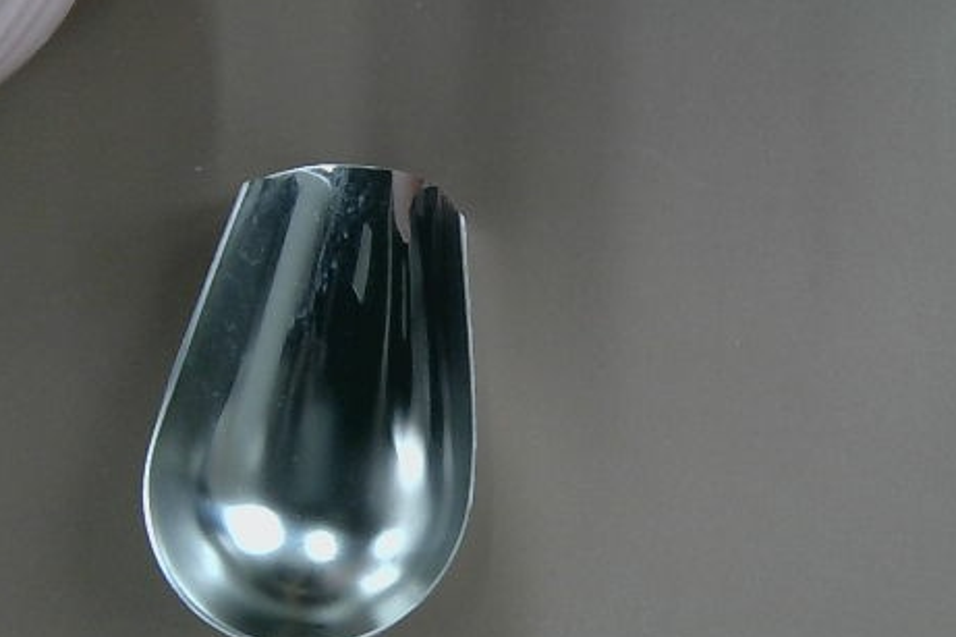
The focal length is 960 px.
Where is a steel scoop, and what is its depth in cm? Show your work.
Position in the image: (312, 469)
Edges: (146, 473), (448, 562)
Size in pixels = sqrt((448 - 146)^2 + (562 - 473)^2) = 315 px
True size ≈ 9.5 cm
Distance = focal length * true size / size in pixels = 960 * 9.5 / 315 = 29.0 cm
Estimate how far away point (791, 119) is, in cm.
31.3
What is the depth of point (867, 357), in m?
0.320
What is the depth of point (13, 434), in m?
0.330
